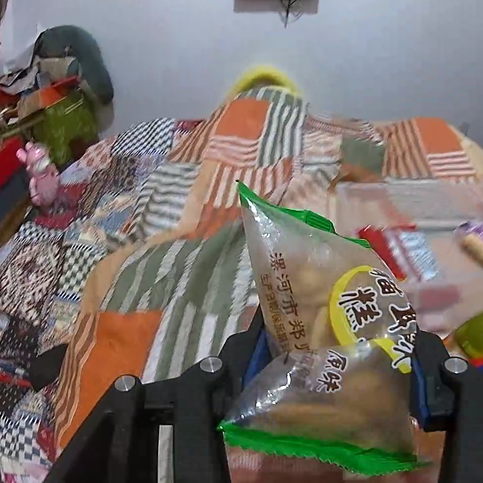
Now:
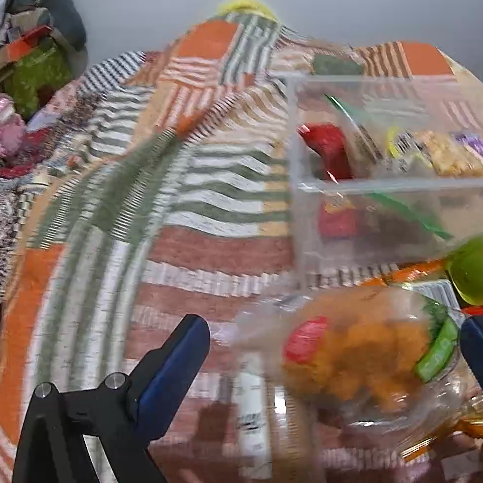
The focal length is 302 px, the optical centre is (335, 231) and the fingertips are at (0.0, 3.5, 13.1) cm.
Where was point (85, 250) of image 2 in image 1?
[182, 321]
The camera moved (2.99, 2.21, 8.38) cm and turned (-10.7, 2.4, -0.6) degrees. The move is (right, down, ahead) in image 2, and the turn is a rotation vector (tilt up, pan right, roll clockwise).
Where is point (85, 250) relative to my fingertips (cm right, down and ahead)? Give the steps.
Match in image 1: (182, 321)
Lens distortion: too large to triangulate
Estimated depth ≈ 16.2 cm
Right of the camera ≈ -18.1 cm
Down from the camera ≈ 1.4 cm
From the fingertips = (right, down, depth) − fingertips = (-18.1, 1.4, 16.2) − (0.0, 3.5, 13.1) = (-18.1, -2.1, 3.1) cm
Would the fingertips close on that exact spot? no
